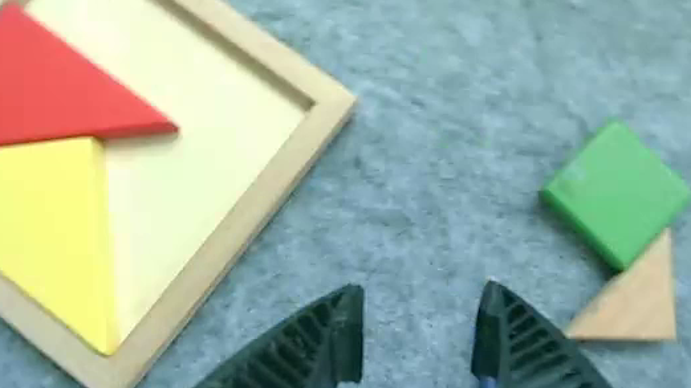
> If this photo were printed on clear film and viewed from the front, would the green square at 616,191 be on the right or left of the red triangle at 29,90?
Right
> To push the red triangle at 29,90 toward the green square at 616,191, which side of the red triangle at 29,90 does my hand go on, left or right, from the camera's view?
Left
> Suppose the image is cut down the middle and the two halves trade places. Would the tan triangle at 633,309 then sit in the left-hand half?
Yes
